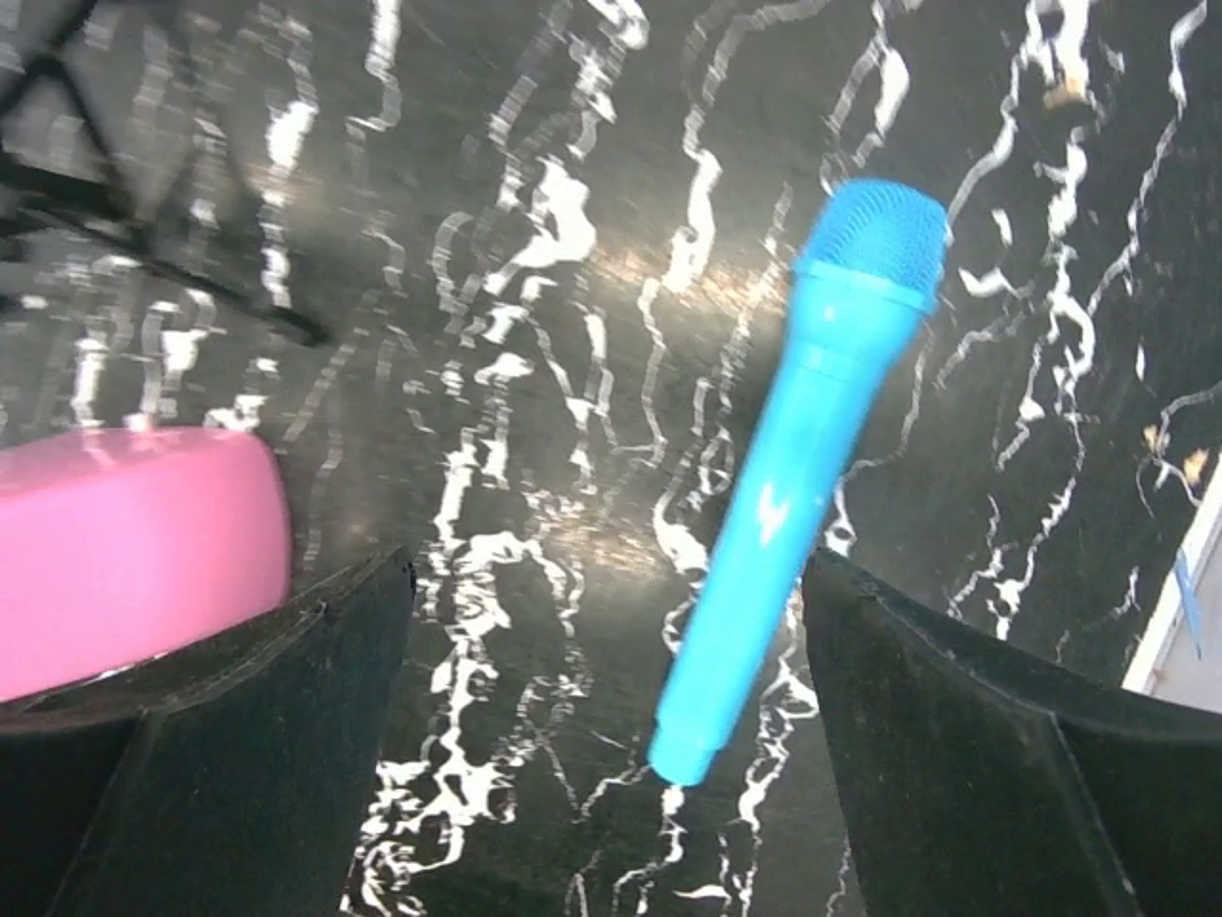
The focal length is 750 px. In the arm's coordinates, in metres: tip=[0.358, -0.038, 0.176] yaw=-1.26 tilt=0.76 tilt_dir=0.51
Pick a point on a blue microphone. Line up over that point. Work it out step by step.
Blue microphone: pixel (867, 272)
Where the gripper would land: (682, 468)
Gap right in the image ≈ 0.063 m
Gap up in the image ≈ 0.070 m
Image right, in the arm's axes = (cos(yaw), sin(yaw)) = (cos(-1.26), sin(-1.26)) = (0.306, -0.952)
Image up, in the arm's axes = (-sin(yaw), cos(yaw)) = (0.952, 0.306)
Move = gap right × image right + gap up × image up = 0.063 × (0.306, -0.952) + 0.070 × (0.952, 0.306) = (0.086, -0.039) m
Target = tip + move = (0.358, -0.038) + (0.086, -0.039) = (0.444, -0.077) m
Length of the move = √(0.086² + (-0.039)²) = 0.094 m
Lined up to begin with (within 0.02 m)? 0.094 ≥ 0.02, so no
